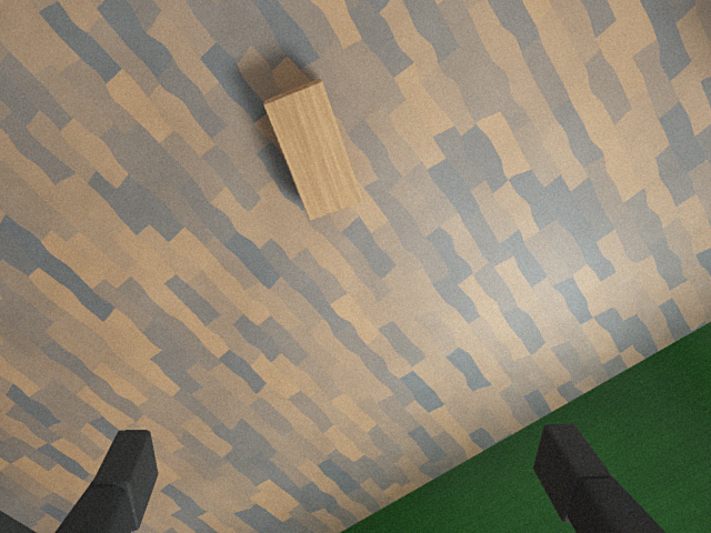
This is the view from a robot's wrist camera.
Prompt: Work out how far the block at (313, 149) is from the camera's viewpoint. No need to be exact.
Response: 294mm.

Prompt: Work out how far the spot at pixel (679, 495) is from the camera's viewpoint. No need to be exact.
Response: 509mm.

Prompt: Work out how far the spot at pixel (192, 132) is from the camera's viewpoint. No need to be exact.
Response: 309mm.

Prompt: Work out how far the spot at pixel (246, 18) is from the camera's viewpoint. No need to be exact.
Response: 286mm.

Prompt: Work out how far the spot at pixel (519, 228) is from the camera's viewpoint. No need to be exact.
Response: 368mm.

